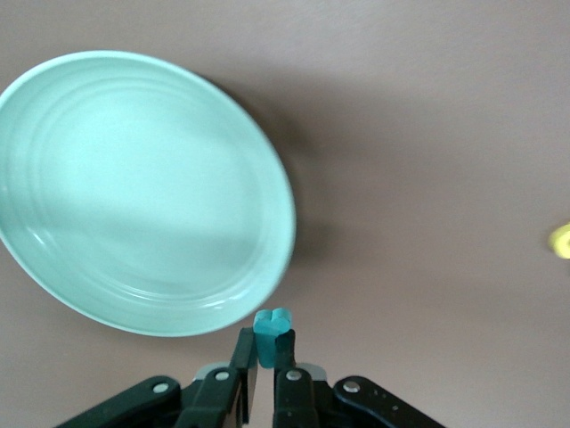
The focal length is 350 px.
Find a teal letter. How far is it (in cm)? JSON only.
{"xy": [272, 333], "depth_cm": 15.1}
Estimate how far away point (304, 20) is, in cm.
19.0
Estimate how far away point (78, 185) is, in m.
0.23
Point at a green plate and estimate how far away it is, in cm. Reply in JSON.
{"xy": [134, 191], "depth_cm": 23.5}
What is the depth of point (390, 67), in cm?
19.9
